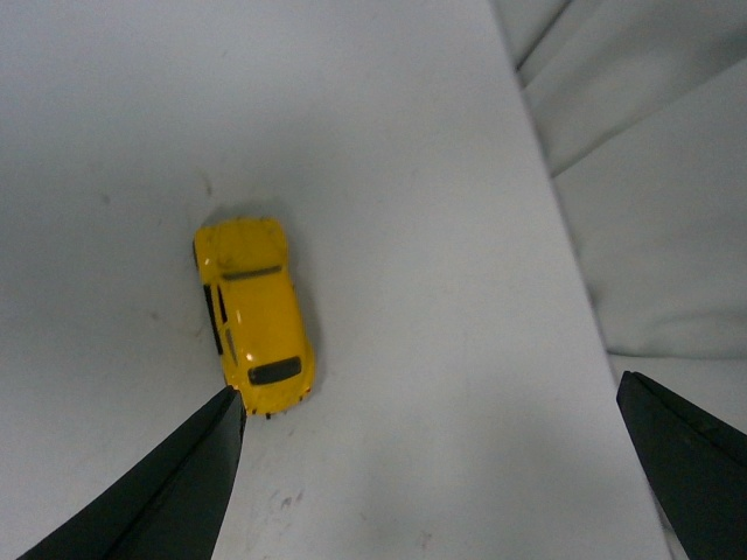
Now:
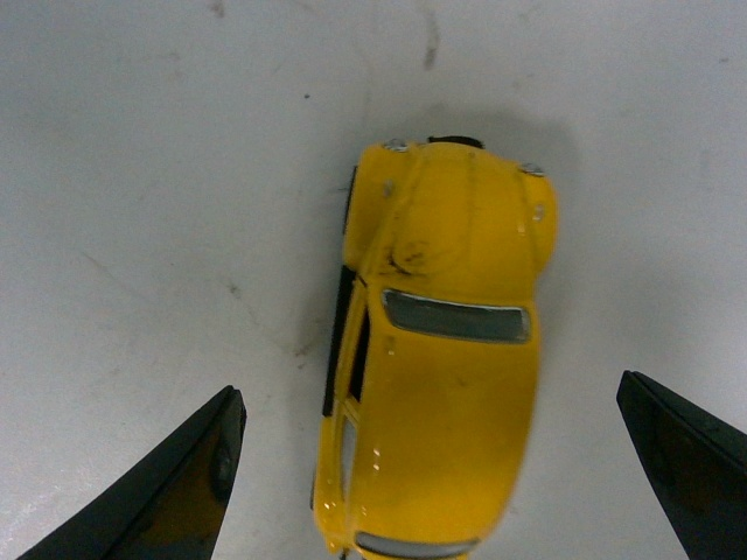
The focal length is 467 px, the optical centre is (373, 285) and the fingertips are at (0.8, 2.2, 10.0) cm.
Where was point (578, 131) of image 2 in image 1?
[285, 199]
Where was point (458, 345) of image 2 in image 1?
[255, 280]
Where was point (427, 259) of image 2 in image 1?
[234, 259]
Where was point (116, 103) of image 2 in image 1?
[67, 255]
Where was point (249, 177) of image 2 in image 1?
[143, 265]
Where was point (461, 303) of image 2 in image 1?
[254, 270]
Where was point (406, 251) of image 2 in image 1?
[224, 259]
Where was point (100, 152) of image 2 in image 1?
[66, 278]
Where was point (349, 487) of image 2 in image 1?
[237, 356]
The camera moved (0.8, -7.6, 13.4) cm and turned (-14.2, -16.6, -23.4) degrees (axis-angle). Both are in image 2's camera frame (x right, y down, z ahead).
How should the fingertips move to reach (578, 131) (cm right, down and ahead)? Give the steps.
In image 1: (285, 199)
Lens distortion: small
Without the rotation = (285, 199) rotated by (14.2, 16.6, 23.4) degrees = (487, 71)
Disparity in x = 487 - 578 = -91 px
Pixels from centre = 487 - 373 = 114 px
Depth = (focal length * move right - pixels from centre * move ahead) / disparity = (467 * 0.8 - 114 * 13.4) / (-91) = (373.6 - 1527.6) / (-91) = -1154 / (-91) = 12.7 cm
Right of the camera = (x - centre x) * depth / focal length = (578 - 373) * 12.7 / 467 = 5.6 cm
Down from the camera = (y - centre y) * depth / focal length = (131 - 285) * 12.7 / 467 = -4.2 cm
From the fingertips = (right, down, depth) - fingertips = (5.6, -4.2, 12.7) - (0.8, 2.2, 10.0) = (4.8, -6.4, 2.7) cm
Is that point where the fingertips would close? no
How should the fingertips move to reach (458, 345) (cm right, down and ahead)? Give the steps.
In image 1: (255, 280)
Lens distortion: small
Without the rotation = (255, 280) rotated by (14.2, 16.6, 23.4) degrees = (423, 145)
Disparity in y = 145 - 345 = -200 px
Pixels from centre = 145 - 285 = -140 px
Depth = (focal length * move down - pixels from centre * move ahead) / disparity = (467 * (-7.6) - (-140) * 13.4) / (-200) = (-3549.2 - (-1876)) / (-200) = -1673.2 / (-200) = 8.4 cm
Right of the camera = (x - centre x) * depth / focal length = (458 - 373) * 8.4 / 467 = 1.5 cm
Down from the camera = (y - centre y) * depth / focal length = (345 - 285) * 8.4 / 467 = 1.1 cm
From the fingertips = (right, down, depth) - fingertips = (1.5, 1.1, 8.4) - (0.8, 2.2, 10.0) = (0.7, -1.1, -1.6) cm
Is that point where the fingertips would close? no
